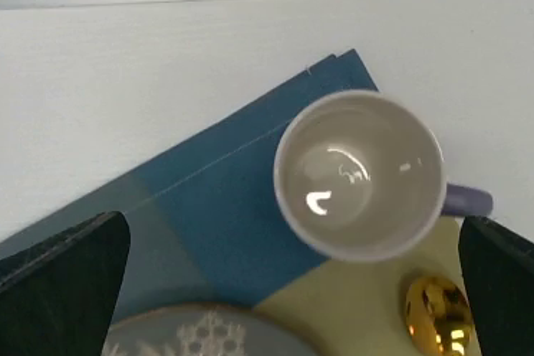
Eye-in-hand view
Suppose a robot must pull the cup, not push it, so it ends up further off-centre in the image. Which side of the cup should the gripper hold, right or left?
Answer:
right
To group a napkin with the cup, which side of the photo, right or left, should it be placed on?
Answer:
right
